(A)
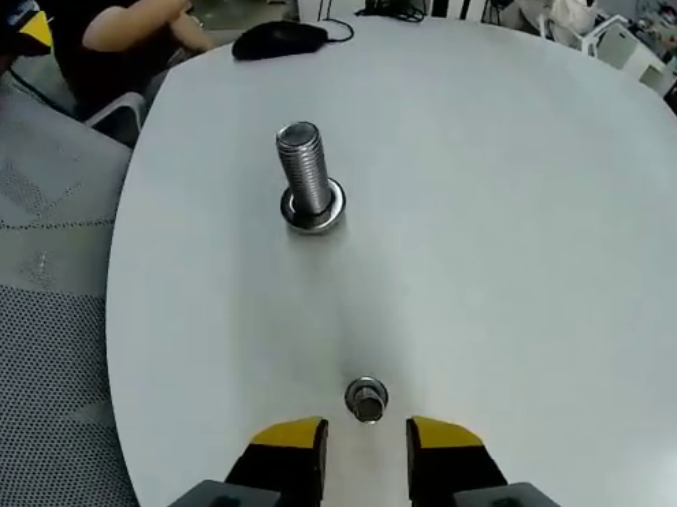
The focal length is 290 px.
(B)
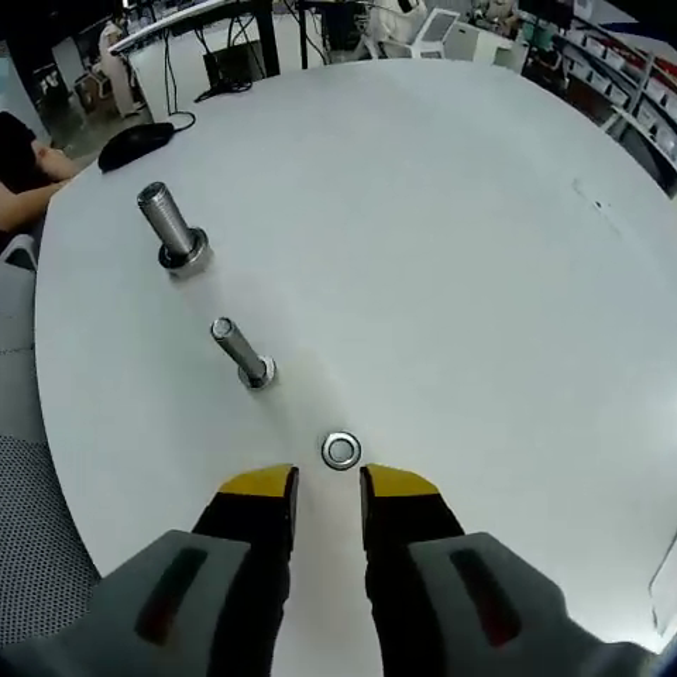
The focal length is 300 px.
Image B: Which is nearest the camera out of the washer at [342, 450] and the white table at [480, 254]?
Closer: the washer
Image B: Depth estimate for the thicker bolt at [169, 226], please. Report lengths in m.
About 0.152 m.
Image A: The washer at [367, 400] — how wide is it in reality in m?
I'd estimate 0.021 m.
